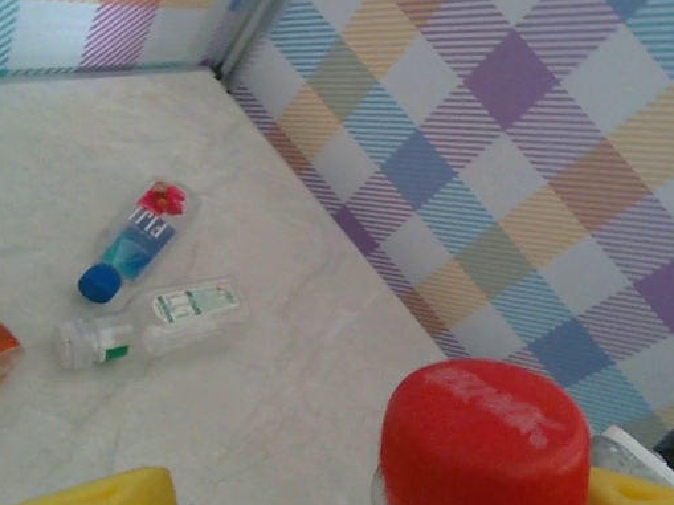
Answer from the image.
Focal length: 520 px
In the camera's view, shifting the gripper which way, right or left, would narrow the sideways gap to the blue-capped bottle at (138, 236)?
left

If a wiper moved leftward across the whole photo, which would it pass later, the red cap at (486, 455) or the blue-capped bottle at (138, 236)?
the blue-capped bottle

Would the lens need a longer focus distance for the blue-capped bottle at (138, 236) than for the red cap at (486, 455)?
yes

